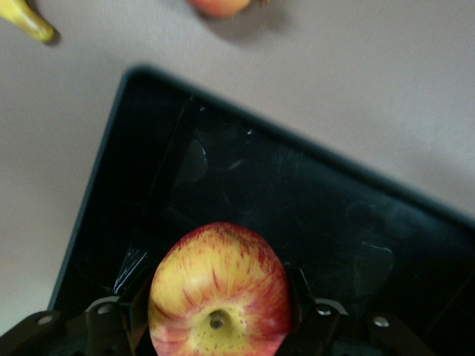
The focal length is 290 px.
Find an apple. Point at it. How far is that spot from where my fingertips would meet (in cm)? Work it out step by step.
Where the fingertips would meet: at (221, 289), depth ~ 16.4 cm
Apple: at (218, 294), depth ~ 12.1 cm
Ahead = object depth - fingertip depth = 12.1 - 16.4 = -4.3 cm
Right of the fingertips ~ 0.1 cm
Down from the fingertips ~ -1.4 cm
Distance = sqrt(ahead**2 + right**2 + down**2) = sqrt((-4.3)**2 + 0.1**2 + (-1.4)**2) = 4.5 cm
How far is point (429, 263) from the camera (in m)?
0.261
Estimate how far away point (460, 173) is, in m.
0.241
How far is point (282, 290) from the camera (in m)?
0.131
